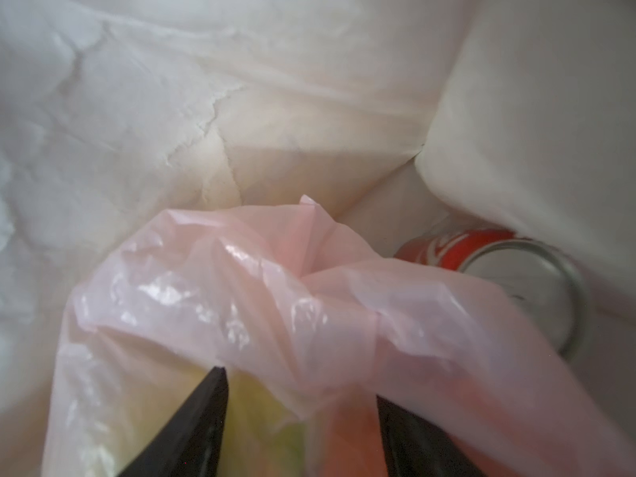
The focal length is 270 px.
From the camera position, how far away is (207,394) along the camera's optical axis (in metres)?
0.08

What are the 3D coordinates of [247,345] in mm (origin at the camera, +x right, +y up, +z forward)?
(-26, -36, 96)

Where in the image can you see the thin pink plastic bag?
[246, 289]

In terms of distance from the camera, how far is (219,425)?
0.09 meters

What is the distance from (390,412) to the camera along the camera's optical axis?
0.08 metres

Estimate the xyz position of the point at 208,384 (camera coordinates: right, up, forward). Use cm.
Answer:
(-3.3, -4.1, 8.1)

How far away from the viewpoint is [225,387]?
0.299ft

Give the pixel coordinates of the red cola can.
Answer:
(474, 252)

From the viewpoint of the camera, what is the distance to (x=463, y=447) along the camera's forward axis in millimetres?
85

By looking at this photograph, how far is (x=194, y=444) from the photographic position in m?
0.07

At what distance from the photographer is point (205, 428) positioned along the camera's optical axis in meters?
0.07

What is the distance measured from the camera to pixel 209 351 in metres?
0.10

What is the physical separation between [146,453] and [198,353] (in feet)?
0.15
